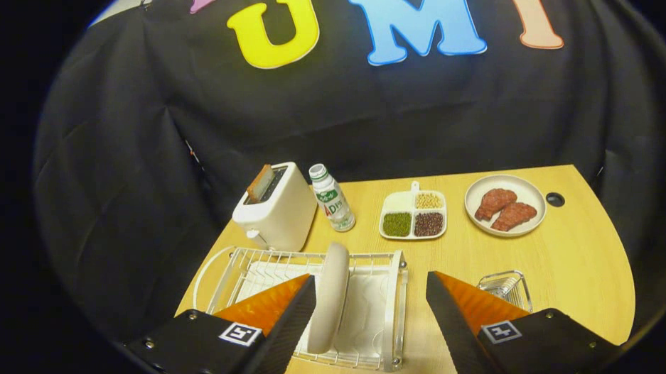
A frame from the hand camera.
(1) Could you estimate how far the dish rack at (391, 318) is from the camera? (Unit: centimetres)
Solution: 27.3 centimetres
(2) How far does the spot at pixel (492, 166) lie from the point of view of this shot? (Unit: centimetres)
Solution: 68.1 centimetres
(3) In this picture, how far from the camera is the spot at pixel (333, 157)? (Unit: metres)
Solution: 0.822 metres
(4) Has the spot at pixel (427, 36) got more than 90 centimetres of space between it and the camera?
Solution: No
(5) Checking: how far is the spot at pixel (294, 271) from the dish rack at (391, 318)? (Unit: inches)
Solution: 11.1 inches
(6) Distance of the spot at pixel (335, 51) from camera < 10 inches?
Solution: No
